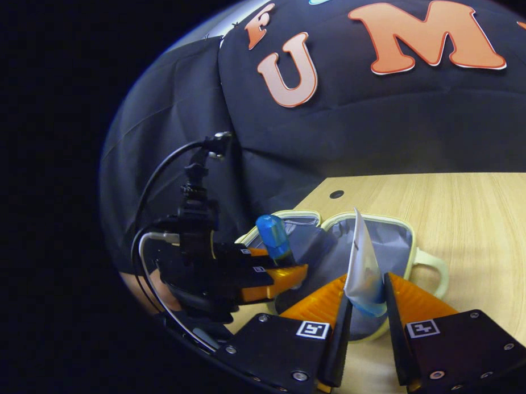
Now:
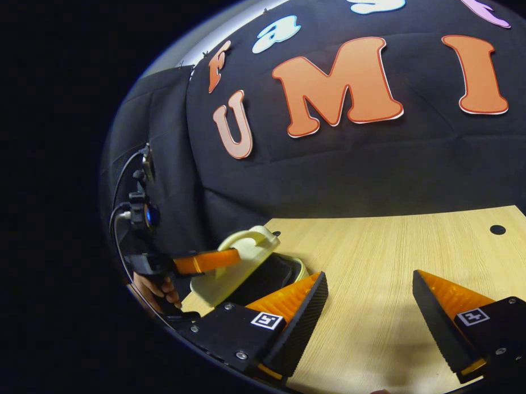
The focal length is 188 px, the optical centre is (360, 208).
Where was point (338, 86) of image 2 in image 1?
[437, 31]
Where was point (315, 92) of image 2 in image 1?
[409, 32]
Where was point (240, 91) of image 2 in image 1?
[303, 33]
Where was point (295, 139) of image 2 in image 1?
[380, 77]
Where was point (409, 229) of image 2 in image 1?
[504, 182]
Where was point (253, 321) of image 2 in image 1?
on the gripper
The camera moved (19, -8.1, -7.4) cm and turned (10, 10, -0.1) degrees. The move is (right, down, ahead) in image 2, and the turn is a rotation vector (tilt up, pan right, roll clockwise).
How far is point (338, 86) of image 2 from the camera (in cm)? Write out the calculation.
In image 1: (437, 31)
Lens distortion: too large to triangulate
Depth ≈ 39.3 cm
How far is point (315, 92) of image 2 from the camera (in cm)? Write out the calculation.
In image 1: (409, 32)
Lens distortion: too large to triangulate
Depth ≈ 41.2 cm
